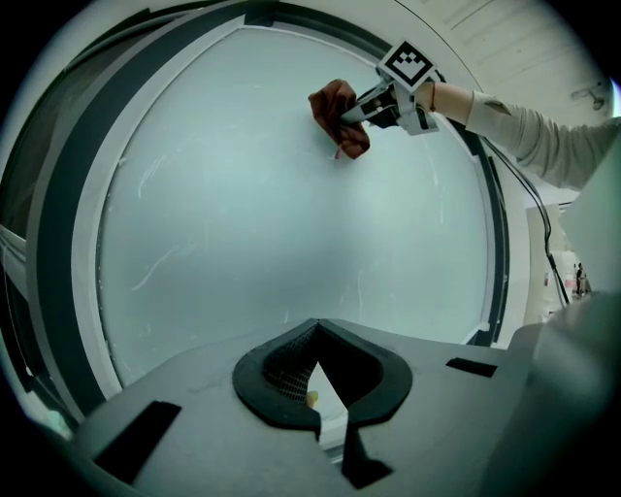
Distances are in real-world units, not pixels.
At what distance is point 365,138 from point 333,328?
0.321 metres

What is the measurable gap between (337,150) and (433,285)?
41.3cm

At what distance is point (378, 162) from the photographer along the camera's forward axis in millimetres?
280

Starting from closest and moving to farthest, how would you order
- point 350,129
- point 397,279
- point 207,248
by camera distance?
1. point 207,248
2. point 350,129
3. point 397,279

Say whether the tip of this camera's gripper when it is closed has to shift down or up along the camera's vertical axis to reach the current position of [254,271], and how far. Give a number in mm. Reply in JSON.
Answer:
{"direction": "up", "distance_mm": 21}

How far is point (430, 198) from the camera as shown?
0.345 metres

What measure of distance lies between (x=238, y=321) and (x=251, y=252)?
10.0 centimetres

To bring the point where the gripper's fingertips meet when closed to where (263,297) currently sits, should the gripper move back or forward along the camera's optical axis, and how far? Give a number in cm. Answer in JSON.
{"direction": "forward", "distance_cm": 8.4}

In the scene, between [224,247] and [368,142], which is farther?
[368,142]

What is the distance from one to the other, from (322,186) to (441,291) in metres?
0.449

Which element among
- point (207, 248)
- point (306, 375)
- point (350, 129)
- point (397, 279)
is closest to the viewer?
point (306, 375)

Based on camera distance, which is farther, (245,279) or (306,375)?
(245,279)

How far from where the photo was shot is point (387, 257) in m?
0.272

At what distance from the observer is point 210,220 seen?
0.571 ft

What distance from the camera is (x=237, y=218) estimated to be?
0.613 feet

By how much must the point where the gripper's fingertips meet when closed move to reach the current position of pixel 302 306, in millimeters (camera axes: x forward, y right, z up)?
(102, -24, -35)

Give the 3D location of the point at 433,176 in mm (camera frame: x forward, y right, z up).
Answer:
(364, 385, 231)

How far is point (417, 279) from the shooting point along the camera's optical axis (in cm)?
30.5

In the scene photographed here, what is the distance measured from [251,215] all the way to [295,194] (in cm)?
7.3

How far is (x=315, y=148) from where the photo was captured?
23.1 centimetres

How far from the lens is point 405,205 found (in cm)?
30.0

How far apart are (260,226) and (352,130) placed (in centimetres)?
24.8

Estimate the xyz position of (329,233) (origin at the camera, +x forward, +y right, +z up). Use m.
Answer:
(0.232, 0.026, 0.023)

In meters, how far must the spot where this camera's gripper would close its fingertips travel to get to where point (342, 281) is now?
0.132

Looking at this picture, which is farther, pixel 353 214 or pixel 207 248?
pixel 353 214

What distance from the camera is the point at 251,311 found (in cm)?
18.8

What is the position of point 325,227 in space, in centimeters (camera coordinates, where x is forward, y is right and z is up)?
(23.0, 2.0, 3.2)
